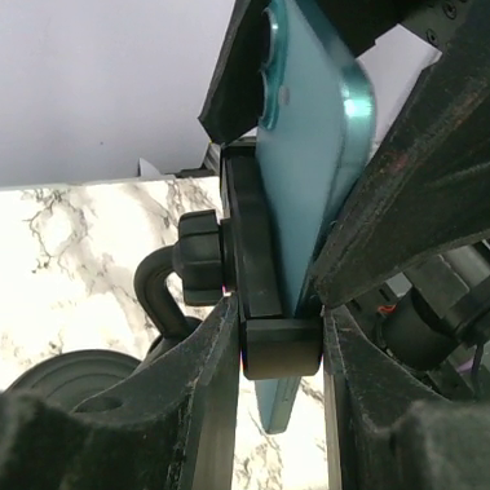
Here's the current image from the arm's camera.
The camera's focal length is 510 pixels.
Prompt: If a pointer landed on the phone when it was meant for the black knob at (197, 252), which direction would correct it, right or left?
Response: left

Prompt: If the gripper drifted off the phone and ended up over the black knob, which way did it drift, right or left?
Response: left

